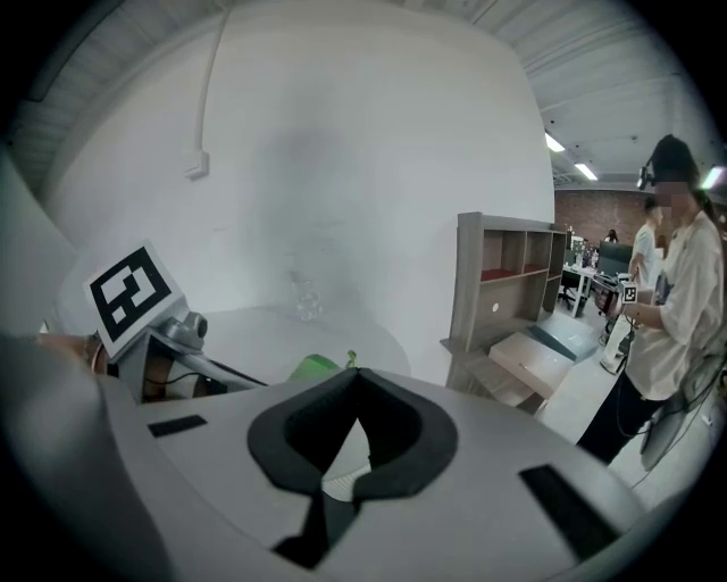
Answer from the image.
[request] Is the spot at pixel (x=504, y=174) more than 300 millimetres from where the picture was taken? Return JSON.
[reply] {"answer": true}
[request] Would you say the spot at pixel (x=207, y=338) or the spot at pixel (x=503, y=385) is farther from the camera? Return JSON.
[reply] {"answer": "spot at pixel (x=503, y=385)"}
[request] What distance is the spot at pixel (x=257, y=299) from the camera at (millimetres)? Return JSON.
[reply] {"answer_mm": 601}
[request] Work out how far the spot at pixel (x=402, y=188) is from the camera's viewpoint. Report lengths in millimetres. Return JSON.
[reply] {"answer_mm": 581}
[request] Who is nearer to the camera, the spot at pixel (x=426, y=157) or the spot at pixel (x=499, y=323)? Return JSON.
[reply] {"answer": "spot at pixel (x=426, y=157)"}
